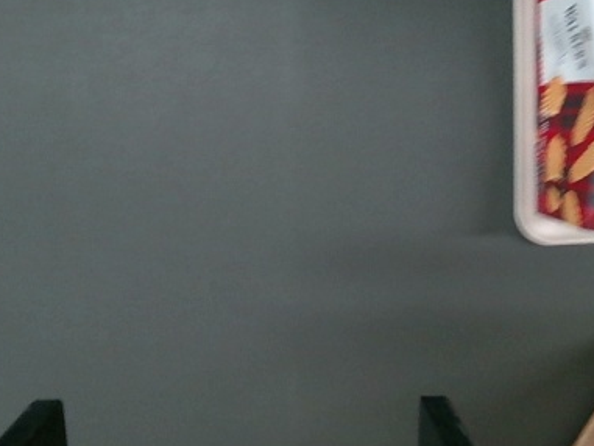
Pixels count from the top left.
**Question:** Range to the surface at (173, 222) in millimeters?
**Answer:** Roughly 597 mm.

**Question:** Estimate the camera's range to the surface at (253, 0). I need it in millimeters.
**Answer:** Somewhere near 557 mm.

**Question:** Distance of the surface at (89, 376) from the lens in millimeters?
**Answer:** 630 mm or so.

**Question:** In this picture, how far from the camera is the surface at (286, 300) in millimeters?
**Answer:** I'd estimate 609 mm.

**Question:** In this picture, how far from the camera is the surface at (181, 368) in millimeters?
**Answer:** 625 mm.

